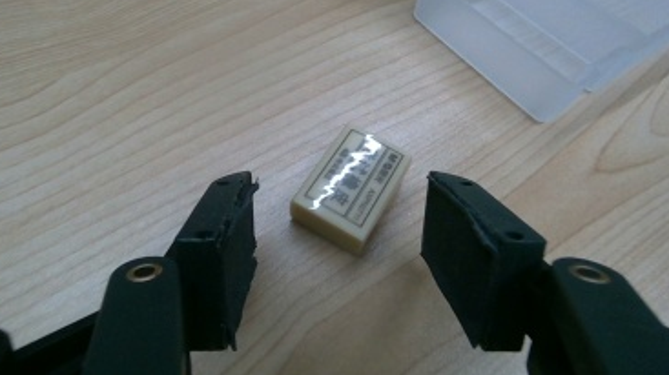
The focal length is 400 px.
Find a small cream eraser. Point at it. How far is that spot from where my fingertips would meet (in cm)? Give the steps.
Where the fingertips would meet: pixel (334, 206), depth ~ 11.4 cm
Small cream eraser: pixel (352, 188), depth ~ 11.0 cm
Ahead = object depth - fingertip depth = 11.0 - 11.4 = -0.4 cm
Right of the fingertips ~ 0.5 cm
Down from the fingertips ~ -0.5 cm
Total distance = sqrt(ahead**2 + right**2 + down**2) = sqrt((-0.4)**2 + 0.5**2 + (-0.5)**2) = 0.8 cm
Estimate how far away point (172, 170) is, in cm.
12.6
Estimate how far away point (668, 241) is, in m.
0.119
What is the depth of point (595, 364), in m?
0.048
